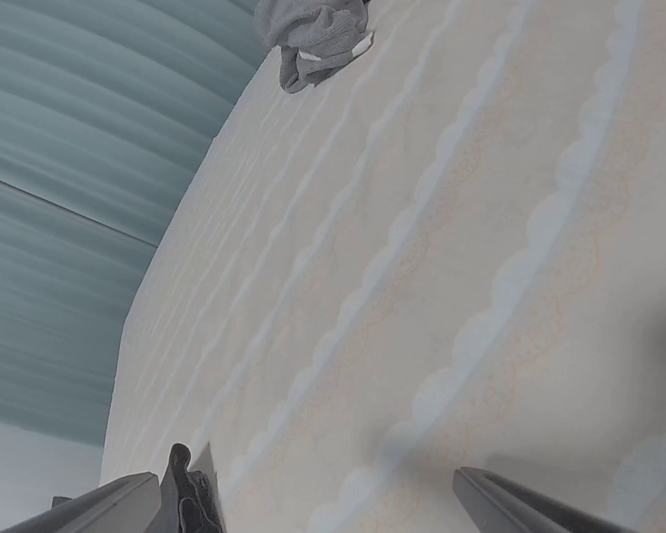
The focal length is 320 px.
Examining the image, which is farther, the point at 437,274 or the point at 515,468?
the point at 437,274

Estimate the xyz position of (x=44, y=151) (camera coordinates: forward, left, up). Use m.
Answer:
(1.097, 1.255, 0.568)

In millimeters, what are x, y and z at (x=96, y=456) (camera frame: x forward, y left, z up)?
(1692, 1684, -1310)

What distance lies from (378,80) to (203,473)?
14.82 inches

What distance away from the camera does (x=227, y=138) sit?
2.812ft

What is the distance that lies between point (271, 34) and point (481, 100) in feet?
1.205

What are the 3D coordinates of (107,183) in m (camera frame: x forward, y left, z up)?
(1.286, 1.021, 0.414)

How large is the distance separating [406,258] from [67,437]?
262.4cm

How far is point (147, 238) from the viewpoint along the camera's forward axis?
1.456 metres

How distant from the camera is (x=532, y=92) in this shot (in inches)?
5.91

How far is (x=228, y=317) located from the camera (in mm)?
317

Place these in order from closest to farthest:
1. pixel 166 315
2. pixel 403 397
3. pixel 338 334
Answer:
pixel 403 397, pixel 338 334, pixel 166 315

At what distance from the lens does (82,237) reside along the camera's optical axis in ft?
4.284

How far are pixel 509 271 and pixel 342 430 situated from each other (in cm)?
10.7

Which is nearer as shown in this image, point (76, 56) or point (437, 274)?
point (437, 274)

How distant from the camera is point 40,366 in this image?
1.378 meters

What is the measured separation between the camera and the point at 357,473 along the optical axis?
0.131 m

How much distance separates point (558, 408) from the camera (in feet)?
0.292

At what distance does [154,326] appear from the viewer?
616mm

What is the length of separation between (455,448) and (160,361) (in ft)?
1.642

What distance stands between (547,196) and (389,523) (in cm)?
15.0

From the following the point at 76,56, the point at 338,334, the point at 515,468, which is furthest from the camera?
the point at 76,56
